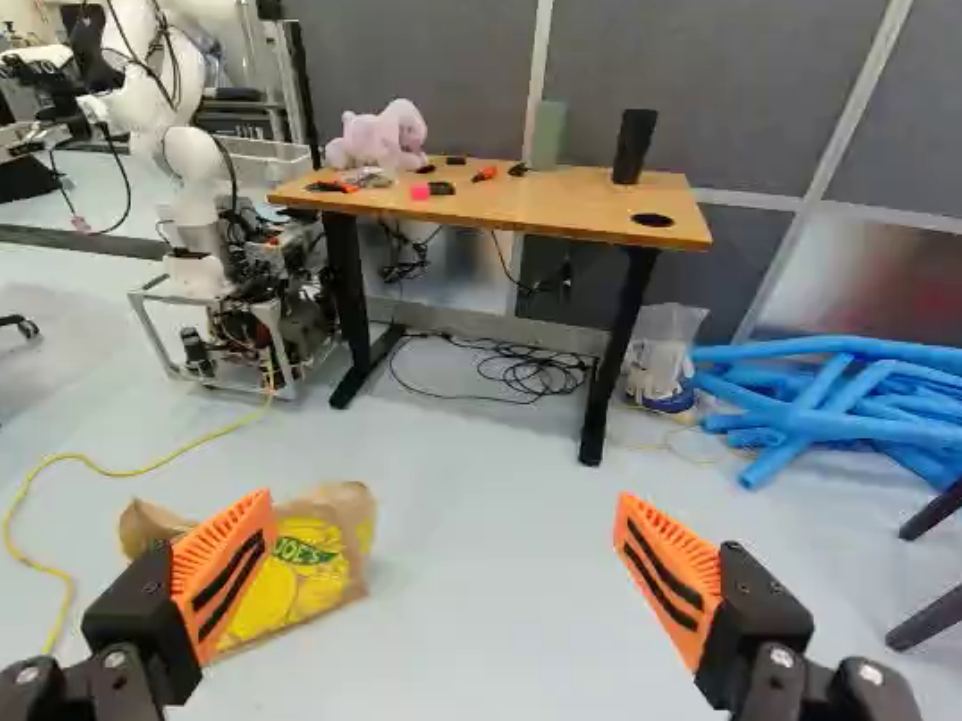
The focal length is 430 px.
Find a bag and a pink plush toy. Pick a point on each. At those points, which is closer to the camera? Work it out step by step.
Bag: at (312, 564), depth ≈ 89.5 cm
Pink plush toy: at (376, 138), depth ≈ 116.6 cm
Compare the depths: 89.5 < 116.6
Answer: bag
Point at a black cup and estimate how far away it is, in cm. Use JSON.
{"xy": [635, 145], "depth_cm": 109.7}
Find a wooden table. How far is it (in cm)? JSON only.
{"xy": [571, 210], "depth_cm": 99.0}
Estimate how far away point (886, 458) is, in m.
1.325
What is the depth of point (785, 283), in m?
1.327
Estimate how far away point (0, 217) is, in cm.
311.1
